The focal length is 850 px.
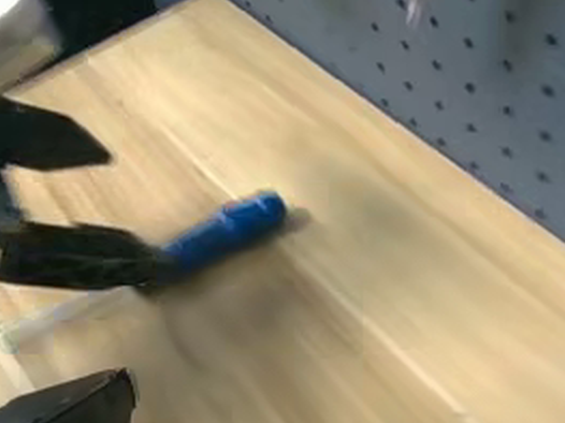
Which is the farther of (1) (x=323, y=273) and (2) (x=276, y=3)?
(2) (x=276, y=3)

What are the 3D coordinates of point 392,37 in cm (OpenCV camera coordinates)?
(5.6, -8.8, 43.9)

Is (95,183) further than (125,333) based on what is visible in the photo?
Yes

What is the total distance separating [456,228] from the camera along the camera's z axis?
0.41 metres

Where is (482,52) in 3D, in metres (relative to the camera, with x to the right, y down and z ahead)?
(0.088, -0.069, 0.375)

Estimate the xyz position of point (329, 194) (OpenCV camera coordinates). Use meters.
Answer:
(0.026, -0.008, 0.452)

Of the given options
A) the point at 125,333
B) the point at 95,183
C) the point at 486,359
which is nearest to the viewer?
the point at 486,359

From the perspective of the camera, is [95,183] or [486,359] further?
[95,183]

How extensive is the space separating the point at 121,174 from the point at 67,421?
1.394 feet

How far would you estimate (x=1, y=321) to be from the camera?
0.44m

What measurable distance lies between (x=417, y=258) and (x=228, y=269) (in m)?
0.10

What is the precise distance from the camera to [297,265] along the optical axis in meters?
0.42

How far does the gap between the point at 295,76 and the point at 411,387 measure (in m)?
0.24

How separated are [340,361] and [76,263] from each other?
0.12 meters

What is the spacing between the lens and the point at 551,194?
383 mm

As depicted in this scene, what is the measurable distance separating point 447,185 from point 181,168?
154mm

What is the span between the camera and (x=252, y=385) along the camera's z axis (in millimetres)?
373

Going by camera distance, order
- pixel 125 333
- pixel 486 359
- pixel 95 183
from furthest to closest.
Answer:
pixel 95 183 → pixel 125 333 → pixel 486 359

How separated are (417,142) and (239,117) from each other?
11.2cm

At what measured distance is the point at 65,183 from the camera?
0.51 metres

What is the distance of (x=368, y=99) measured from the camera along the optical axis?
50.1 centimetres

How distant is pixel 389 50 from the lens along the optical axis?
0.45 metres

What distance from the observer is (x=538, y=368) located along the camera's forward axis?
0.35 metres
